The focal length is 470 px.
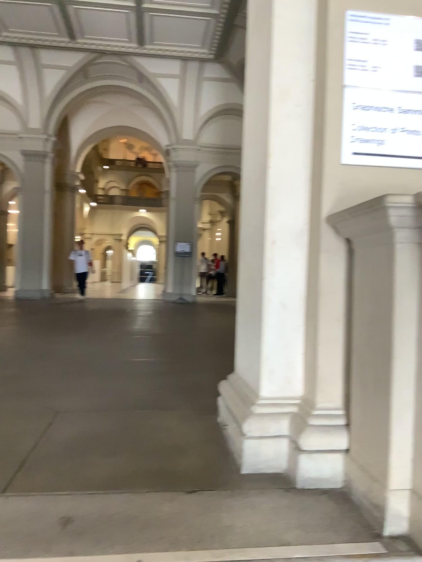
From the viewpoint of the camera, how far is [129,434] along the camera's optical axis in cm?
222

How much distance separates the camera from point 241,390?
7.13 ft

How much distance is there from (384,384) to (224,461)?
2.61 feet

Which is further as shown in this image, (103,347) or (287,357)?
(103,347)

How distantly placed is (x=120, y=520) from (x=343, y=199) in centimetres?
139

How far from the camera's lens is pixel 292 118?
1.95 metres

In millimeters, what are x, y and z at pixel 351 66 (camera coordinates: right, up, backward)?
(561, 829, -1862)

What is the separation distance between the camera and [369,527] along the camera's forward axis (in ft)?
4.76

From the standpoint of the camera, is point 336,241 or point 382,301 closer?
point 382,301

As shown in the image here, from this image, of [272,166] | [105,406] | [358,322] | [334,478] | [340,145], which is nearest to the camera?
[358,322]

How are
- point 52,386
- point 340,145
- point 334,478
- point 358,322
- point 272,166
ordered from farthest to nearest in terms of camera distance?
point 52,386
point 272,166
point 340,145
point 334,478
point 358,322

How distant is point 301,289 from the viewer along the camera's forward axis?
6.37ft

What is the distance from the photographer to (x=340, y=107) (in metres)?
1.84

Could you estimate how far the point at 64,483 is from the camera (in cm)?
169

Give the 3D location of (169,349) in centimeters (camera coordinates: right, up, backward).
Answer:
(-41, -75, -476)

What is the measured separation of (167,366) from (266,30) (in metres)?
2.69

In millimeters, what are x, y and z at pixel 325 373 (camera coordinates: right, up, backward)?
(459, -393, -1873)

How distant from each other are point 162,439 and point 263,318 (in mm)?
772

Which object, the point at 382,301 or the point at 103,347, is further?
the point at 103,347

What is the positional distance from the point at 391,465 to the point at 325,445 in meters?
0.32

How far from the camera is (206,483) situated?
175 centimetres

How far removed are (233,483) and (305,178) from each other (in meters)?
1.25

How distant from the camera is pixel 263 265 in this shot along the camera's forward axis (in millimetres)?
1947
